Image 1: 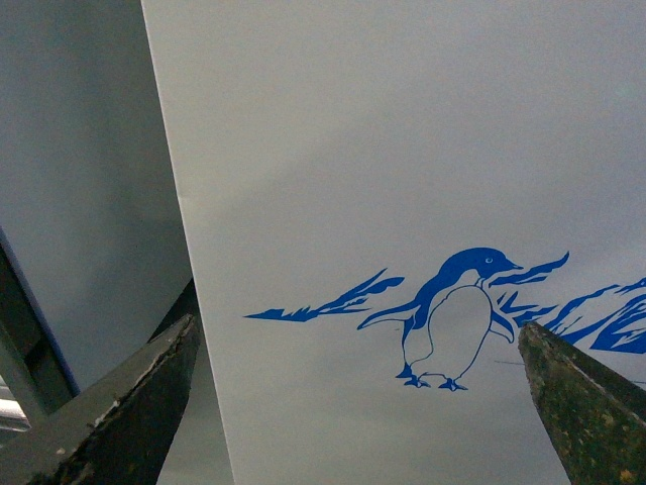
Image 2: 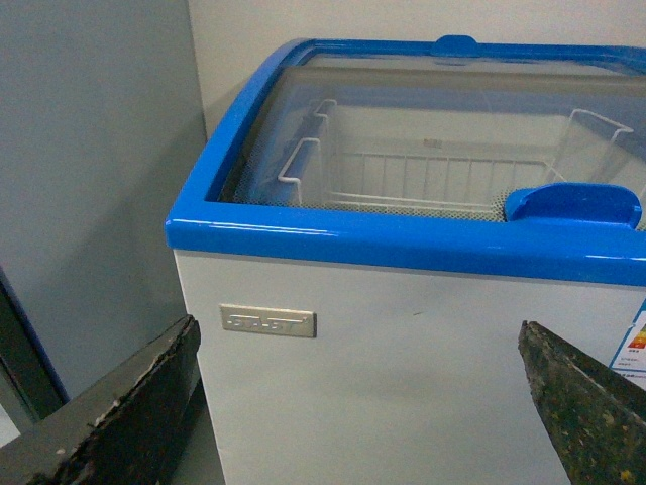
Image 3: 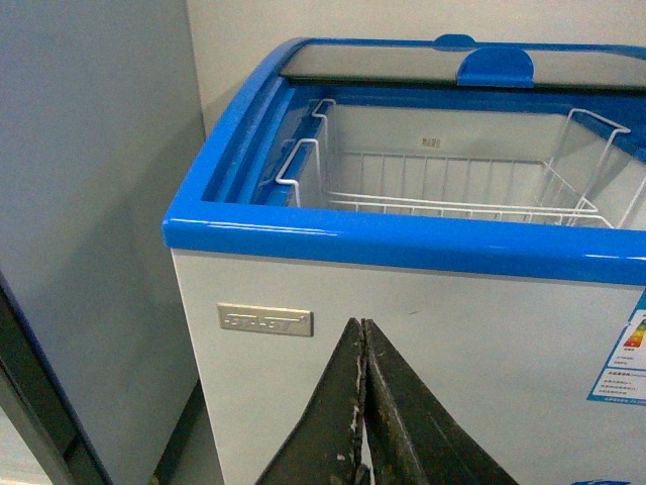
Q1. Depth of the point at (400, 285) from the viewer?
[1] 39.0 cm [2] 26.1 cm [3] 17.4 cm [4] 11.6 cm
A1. [2] 26.1 cm

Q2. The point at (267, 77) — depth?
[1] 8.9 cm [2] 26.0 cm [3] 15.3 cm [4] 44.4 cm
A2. [4] 44.4 cm

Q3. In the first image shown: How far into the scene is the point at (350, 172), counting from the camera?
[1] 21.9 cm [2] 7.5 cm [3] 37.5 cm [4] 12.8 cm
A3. [1] 21.9 cm

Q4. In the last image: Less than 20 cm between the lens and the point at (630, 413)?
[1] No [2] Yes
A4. [1] No

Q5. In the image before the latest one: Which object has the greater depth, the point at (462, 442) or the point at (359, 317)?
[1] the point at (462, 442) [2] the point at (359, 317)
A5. [1] the point at (462, 442)

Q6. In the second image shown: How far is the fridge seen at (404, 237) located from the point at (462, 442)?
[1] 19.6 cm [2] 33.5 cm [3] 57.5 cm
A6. [1] 19.6 cm

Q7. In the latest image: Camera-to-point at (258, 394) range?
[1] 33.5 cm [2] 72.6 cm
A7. [1] 33.5 cm

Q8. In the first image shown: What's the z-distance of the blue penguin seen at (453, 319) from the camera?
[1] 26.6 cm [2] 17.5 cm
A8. [1] 26.6 cm

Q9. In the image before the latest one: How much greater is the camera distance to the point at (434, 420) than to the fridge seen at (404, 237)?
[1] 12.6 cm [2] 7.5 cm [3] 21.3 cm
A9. [2] 7.5 cm

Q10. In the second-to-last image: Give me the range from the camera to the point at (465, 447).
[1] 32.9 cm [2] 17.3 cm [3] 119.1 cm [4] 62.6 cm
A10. [1] 32.9 cm

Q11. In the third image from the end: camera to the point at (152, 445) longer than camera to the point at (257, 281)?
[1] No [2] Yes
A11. [1] No

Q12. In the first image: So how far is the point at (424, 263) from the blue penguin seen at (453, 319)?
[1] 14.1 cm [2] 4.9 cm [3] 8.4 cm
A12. [2] 4.9 cm

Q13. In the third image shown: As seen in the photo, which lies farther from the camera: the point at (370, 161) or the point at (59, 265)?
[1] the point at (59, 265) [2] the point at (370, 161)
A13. [2] the point at (370, 161)

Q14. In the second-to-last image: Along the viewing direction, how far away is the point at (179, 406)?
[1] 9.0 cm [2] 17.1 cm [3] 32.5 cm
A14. [1] 9.0 cm

